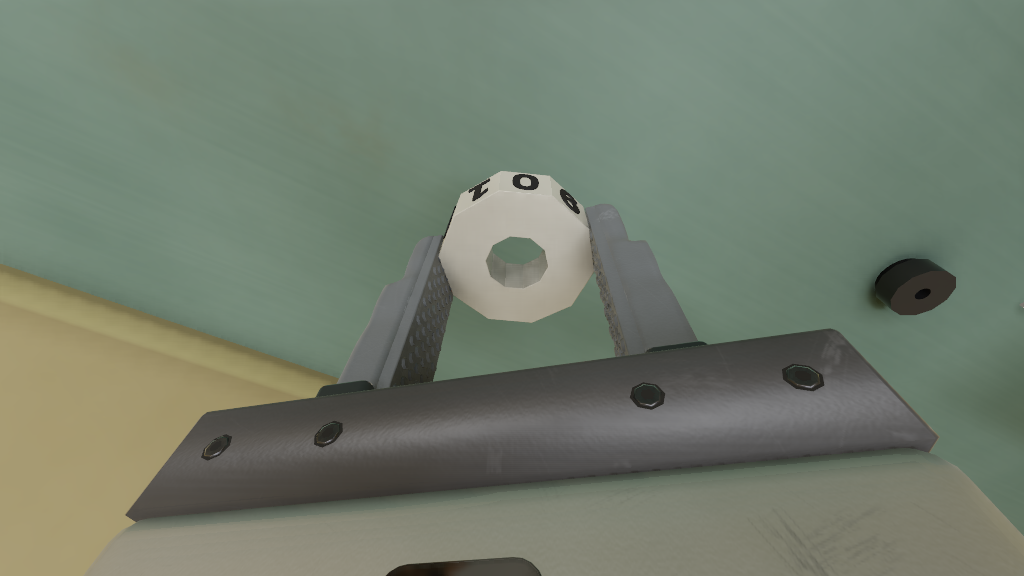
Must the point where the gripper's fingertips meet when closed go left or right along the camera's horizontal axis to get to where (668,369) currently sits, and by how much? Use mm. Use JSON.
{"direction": "right", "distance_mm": 22}

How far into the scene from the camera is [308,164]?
23.9cm

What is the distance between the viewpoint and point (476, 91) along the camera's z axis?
213 mm

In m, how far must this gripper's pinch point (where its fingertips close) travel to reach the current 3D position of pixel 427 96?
0.116

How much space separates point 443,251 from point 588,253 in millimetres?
49

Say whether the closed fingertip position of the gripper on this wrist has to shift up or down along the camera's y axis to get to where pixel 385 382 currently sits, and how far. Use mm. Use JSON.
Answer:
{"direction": "down", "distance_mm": 38}

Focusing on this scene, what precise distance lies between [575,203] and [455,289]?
0.172 feet

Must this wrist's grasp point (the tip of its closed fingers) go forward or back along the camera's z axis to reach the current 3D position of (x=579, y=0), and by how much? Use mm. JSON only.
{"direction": "forward", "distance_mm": 37}

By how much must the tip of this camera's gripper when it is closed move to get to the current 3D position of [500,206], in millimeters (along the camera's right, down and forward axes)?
(-6, -9, -24)

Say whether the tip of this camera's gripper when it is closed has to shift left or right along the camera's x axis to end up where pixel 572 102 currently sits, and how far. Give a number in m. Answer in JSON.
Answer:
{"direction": "right", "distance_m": 0.030}

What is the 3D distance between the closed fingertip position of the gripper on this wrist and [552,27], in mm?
119

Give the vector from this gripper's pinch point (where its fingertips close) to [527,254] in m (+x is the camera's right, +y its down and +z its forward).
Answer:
(0.008, -0.006, 0.118)

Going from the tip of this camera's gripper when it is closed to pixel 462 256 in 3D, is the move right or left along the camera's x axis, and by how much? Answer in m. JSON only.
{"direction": "left", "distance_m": 0.019}

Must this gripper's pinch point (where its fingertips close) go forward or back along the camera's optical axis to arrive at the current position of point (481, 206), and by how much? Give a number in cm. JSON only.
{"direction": "back", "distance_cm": 2.4}

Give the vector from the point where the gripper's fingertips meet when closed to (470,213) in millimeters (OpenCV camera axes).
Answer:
(-15, -7, -22)

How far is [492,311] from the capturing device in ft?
0.500

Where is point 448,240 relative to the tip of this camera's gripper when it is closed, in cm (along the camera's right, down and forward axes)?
(-2.3, 0.1, -1.7)

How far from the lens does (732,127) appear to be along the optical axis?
220 millimetres

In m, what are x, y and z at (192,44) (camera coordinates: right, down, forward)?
(-0.162, -0.123, 0.204)

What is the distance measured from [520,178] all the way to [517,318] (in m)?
0.052
